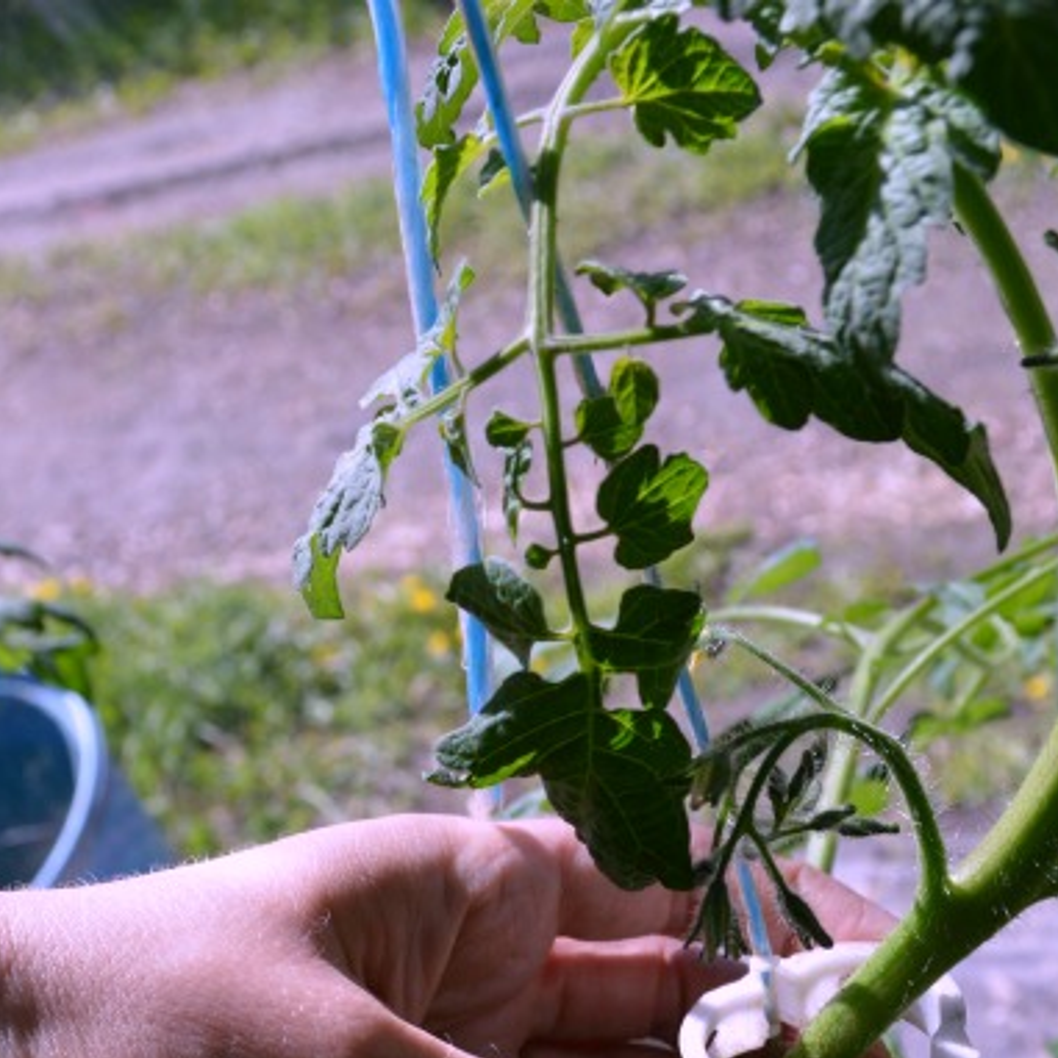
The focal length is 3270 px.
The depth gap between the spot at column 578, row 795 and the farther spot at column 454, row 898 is 7.6 centimetres.
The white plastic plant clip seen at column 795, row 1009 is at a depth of 49.3 centimetres.
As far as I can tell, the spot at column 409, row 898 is 51.9 centimetres from the camera.
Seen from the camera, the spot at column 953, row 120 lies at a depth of 40.4 centimetres.
